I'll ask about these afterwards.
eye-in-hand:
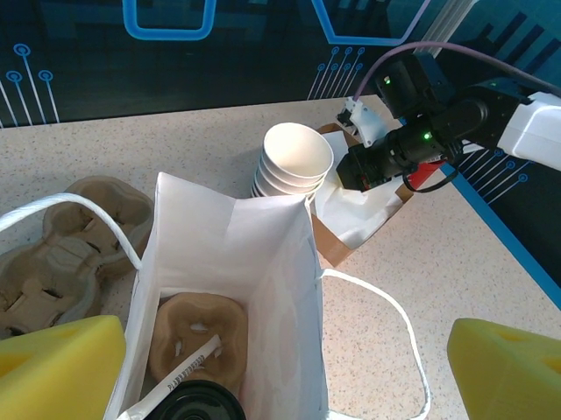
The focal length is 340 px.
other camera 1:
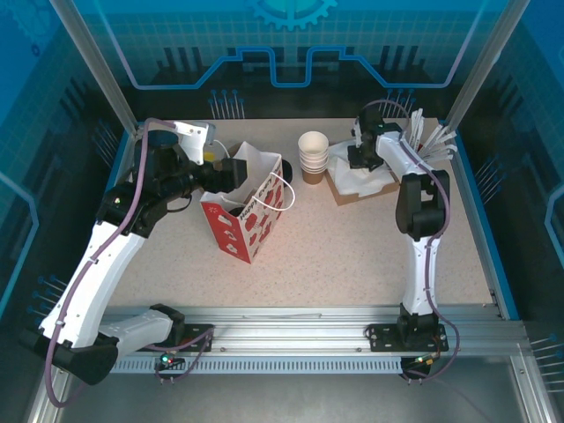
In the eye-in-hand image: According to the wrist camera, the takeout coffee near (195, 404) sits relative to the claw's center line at 0.197 m down.
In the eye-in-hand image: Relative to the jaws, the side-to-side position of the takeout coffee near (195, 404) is 0.073 m left.
